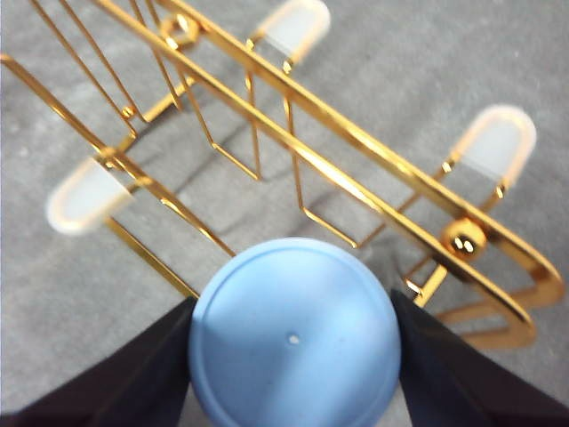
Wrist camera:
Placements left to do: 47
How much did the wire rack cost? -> I can't tell its price from the photo.
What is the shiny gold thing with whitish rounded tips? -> It's a rack made of metal wire.
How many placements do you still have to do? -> 47 placements.
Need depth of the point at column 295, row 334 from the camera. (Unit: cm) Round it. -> 11 centimeters
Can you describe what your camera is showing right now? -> I see a light blue round object between my dark gripper fingers, with a gold wire rack with whitish tips behind it on a grey surface.
